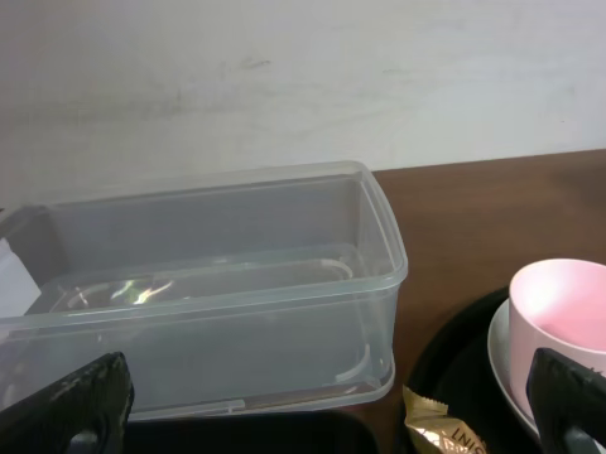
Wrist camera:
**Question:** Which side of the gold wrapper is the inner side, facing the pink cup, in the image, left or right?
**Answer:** right

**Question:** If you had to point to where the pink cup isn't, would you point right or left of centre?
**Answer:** left

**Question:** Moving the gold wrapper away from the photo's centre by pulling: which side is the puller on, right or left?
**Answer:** right

